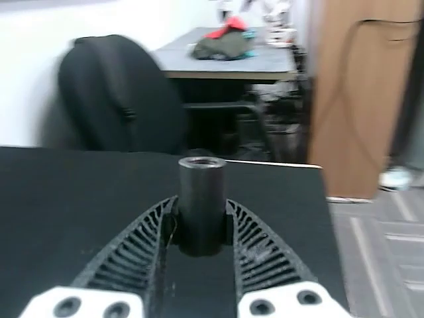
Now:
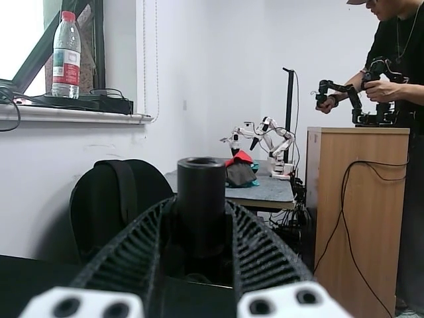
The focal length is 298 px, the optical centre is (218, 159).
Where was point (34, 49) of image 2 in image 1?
out of view
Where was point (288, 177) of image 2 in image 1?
[286, 45]
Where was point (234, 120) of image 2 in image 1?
out of view
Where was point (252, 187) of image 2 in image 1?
[247, 59]
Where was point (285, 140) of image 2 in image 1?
[284, 0]
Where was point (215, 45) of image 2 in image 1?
out of view
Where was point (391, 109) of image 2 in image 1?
out of view
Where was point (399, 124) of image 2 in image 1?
out of view
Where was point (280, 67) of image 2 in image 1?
out of view
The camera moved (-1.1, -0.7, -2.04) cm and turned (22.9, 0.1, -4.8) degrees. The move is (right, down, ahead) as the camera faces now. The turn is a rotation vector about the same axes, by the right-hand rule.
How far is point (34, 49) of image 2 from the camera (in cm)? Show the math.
Same point in image 1: out of view, so can't triangulate
Estimated depth: about 104.4 cm
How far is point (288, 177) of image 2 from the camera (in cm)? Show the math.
Same point in image 1: (286, 45)
Lens distortion: small
Without the rotation = (286, 45) rotated by (-22.9, -0.1, 4.8) degrees = (285, 175)
Disparity in x = 285 - 288 = -3 px, too small to triangulate
Estimated depth: about 136.5 cm
